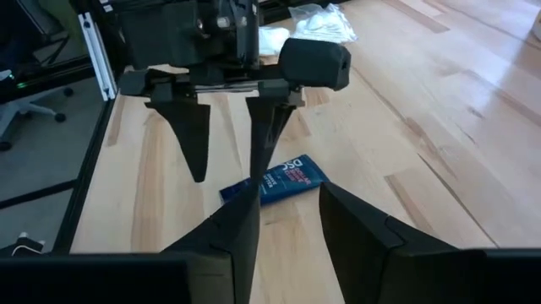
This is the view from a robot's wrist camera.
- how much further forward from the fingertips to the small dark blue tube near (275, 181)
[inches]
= 5
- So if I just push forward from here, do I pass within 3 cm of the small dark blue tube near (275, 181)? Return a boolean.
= False
